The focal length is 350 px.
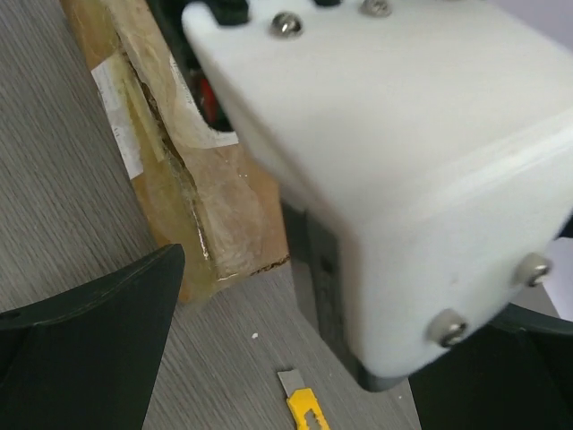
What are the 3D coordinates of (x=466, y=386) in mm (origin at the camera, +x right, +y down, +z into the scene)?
(42, 40, 81)

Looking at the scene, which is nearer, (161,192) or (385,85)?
(385,85)

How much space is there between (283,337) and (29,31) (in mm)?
291

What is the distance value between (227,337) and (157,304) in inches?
5.88

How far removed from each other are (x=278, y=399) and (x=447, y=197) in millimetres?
271

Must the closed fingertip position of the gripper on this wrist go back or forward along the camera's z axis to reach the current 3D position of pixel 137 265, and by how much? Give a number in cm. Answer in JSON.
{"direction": "back", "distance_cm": 3.3}

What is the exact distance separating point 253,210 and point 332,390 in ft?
0.600

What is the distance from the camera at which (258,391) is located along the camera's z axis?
0.856ft

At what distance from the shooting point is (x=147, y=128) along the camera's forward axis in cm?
20.4

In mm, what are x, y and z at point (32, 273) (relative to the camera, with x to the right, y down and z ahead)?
(-150, 35, 204)

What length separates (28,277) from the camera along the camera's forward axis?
0.663ft

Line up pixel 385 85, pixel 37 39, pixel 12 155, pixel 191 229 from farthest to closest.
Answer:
pixel 37 39, pixel 12 155, pixel 191 229, pixel 385 85

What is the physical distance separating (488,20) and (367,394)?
327mm

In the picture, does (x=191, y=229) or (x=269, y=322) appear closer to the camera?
(x=191, y=229)

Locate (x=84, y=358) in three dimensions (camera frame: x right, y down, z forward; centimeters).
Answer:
(-4.7, 3.3, 8.0)

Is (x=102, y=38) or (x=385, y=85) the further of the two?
(x=102, y=38)

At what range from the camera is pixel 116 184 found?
24.6 cm

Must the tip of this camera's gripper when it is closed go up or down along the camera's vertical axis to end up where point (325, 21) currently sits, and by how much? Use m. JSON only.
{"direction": "up", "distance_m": 0.051}

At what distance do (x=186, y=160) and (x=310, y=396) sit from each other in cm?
20.4

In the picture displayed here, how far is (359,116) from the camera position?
0.151 feet

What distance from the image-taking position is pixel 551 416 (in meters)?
0.060

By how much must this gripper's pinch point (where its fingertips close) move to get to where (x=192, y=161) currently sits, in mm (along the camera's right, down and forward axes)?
(-52, -48, 50)

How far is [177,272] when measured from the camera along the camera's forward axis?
0.479 feet

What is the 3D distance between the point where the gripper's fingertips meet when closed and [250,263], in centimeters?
5.6

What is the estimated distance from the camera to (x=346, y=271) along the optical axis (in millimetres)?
44

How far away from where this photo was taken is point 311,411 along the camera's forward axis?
0.896ft

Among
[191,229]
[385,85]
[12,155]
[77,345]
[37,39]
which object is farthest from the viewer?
[37,39]
